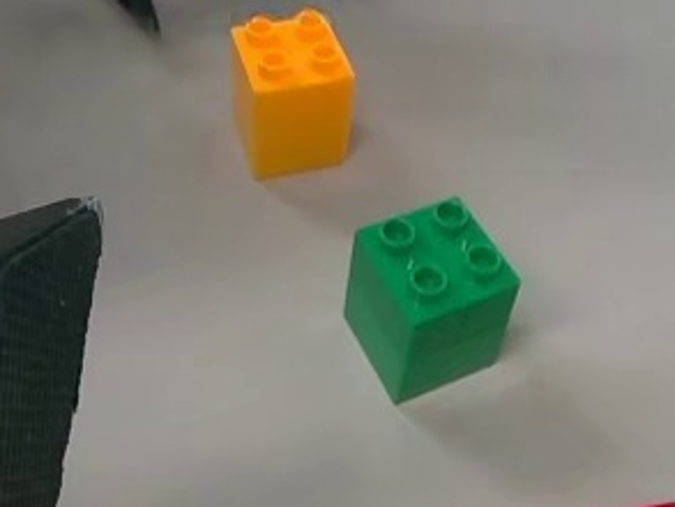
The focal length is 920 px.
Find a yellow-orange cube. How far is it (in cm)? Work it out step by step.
Location: (291, 70)
Opposite edges: (284, 22), (304, 168)
Span in the image = sqrt((304 - 284)**2 + (168 - 22)**2) = 147 px
True span ~ 4.5 cm
Distance = focal length * true span / span in the image = 920 * 4.5 / 147 = 28.2 cm
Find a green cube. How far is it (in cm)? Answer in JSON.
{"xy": [429, 289], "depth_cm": 21.2}
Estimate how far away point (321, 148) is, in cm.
28.2
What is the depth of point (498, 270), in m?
0.220
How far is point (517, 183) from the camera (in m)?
0.283
